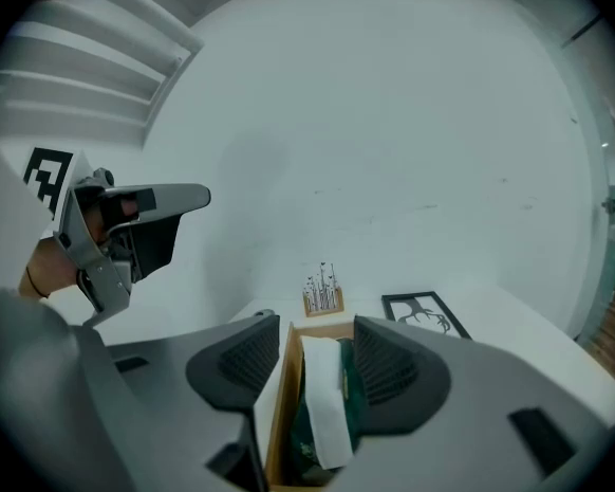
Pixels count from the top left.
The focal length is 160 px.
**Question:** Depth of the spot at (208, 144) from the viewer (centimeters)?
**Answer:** approx. 46.2 cm

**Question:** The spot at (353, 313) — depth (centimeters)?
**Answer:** approx. 37.8 cm

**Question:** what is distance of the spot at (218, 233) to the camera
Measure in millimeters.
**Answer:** approx. 513 mm

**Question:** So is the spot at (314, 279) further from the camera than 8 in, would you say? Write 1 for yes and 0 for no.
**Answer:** 1

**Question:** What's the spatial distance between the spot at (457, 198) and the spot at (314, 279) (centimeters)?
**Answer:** approx. 42.5 cm

